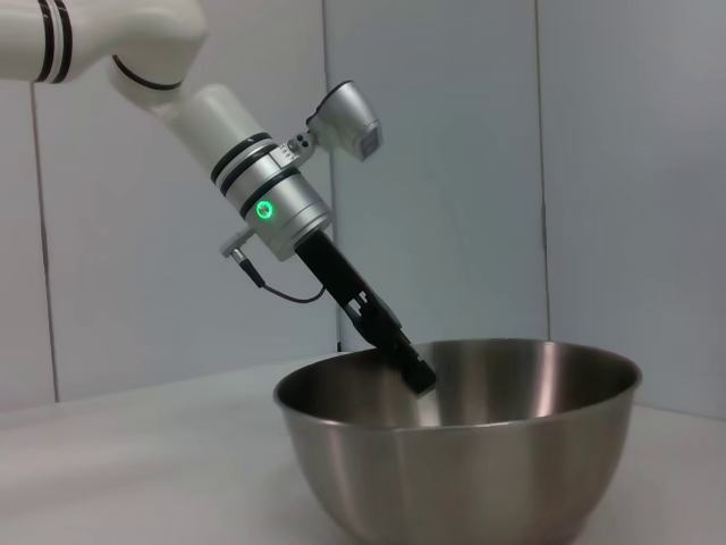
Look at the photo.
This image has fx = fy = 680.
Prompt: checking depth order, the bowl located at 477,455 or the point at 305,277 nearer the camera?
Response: the bowl located at 477,455

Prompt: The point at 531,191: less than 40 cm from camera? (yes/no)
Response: no

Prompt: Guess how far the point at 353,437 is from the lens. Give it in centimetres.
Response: 34.1 cm

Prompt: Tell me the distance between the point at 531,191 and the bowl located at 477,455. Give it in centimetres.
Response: 47.0 cm

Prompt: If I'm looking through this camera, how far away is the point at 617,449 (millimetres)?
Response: 363 mm

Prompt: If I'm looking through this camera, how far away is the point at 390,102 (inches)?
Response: 35.7 in

